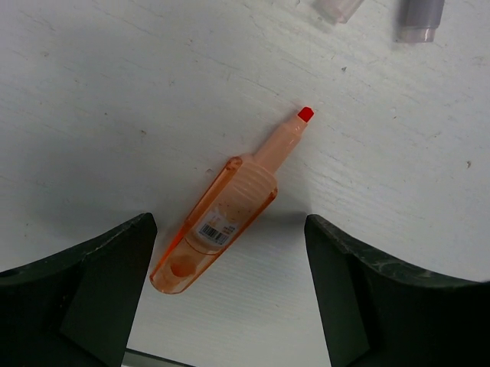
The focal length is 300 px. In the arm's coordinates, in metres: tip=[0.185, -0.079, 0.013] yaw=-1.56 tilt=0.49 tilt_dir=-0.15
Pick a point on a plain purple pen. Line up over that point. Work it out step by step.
Plain purple pen: pixel (421, 22)
Spot straight below the gripper: (228, 220)
Offset right in the image: about 0.072 m
Offset up in the image: about 0.087 m
Image right, in the arm's axes = (cos(yaw), sin(yaw)) = (cos(-1.56), sin(-1.56)) = (0.011, -1.000)
Image up, in the arm's axes = (-sin(yaw), cos(yaw)) = (1.000, 0.011)
Move = offset right * image right + offset up * image up = 0.072 * (0.011, -1.000) + 0.087 * (1.000, 0.011) = (0.088, -0.071) m
New position = tip + move = (0.185, -0.079) + (0.088, -0.071) = (0.273, -0.150) m
Distance to move = sqrt(0.088^2 + (-0.071)^2) = 0.113 m
Already lined up (within 0.02 m)? 0.113 >= 0.02, so no
